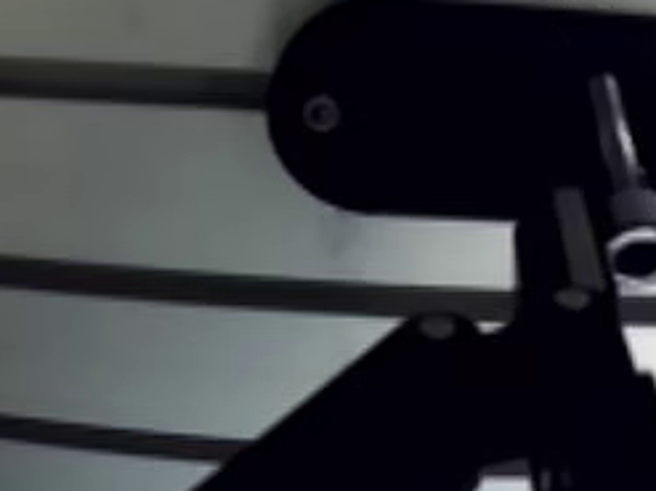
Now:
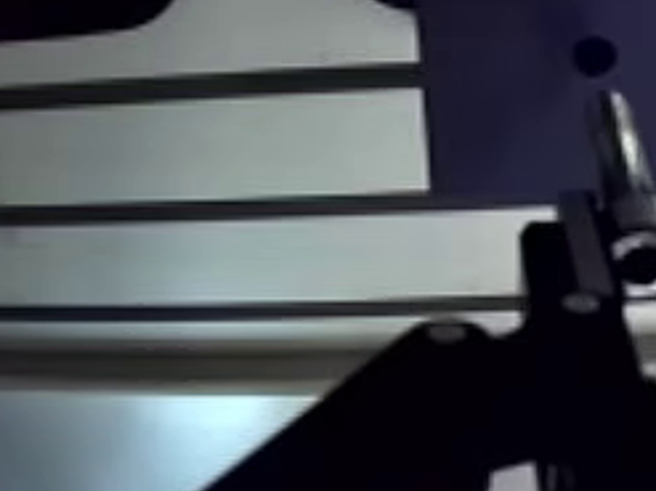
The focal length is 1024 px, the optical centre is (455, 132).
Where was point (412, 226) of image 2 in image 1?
out of view
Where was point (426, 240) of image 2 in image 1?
out of view
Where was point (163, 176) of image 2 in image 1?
hidden
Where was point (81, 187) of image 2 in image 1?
hidden
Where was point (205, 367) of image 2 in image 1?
out of view
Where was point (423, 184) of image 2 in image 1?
out of view
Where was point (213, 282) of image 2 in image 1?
out of view
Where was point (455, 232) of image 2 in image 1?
out of view
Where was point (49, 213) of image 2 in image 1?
hidden
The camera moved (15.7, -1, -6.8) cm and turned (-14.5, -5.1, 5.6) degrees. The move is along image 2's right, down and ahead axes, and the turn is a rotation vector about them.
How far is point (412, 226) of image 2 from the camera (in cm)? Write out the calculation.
In image 1: out of view, so can't triangulate
Estimated depth ≈ 34.1 cm
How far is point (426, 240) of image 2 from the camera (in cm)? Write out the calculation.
In image 1: out of view, so can't triangulate
Estimated depth ≈ 34.5 cm
